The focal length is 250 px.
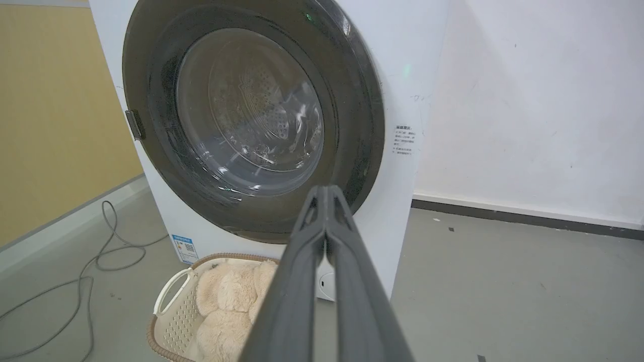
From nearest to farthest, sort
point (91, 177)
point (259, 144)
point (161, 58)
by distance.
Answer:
point (161, 58)
point (259, 144)
point (91, 177)

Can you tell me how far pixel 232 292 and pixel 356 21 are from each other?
1.768 feet

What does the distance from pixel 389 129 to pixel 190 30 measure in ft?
1.148

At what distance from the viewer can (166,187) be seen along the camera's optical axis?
1.923ft

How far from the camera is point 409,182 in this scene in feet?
1.346

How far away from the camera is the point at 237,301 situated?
505 mm

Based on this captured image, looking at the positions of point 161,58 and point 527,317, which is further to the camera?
point 527,317

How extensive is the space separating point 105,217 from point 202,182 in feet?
2.592

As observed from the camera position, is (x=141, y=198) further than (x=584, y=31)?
Yes

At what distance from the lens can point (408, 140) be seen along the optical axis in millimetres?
378

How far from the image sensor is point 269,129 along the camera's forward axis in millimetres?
503

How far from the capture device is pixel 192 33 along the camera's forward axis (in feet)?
1.266

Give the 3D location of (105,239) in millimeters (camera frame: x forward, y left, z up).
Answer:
(874, 790, -217)

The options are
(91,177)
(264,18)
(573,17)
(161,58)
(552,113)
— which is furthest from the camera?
(91,177)

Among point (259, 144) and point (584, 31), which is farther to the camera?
point (584, 31)

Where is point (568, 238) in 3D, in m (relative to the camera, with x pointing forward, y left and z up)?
(0.843, -0.888, -0.208)

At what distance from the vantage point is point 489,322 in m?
0.602

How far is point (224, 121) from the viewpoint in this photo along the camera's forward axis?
1.687ft

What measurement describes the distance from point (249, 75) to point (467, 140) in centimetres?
72.7

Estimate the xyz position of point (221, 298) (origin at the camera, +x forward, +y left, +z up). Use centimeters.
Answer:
(51.6, 21.2, -25.0)

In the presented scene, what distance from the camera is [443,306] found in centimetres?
64.3

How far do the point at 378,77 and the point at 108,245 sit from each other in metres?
1.047

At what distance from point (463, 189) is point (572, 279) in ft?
1.329
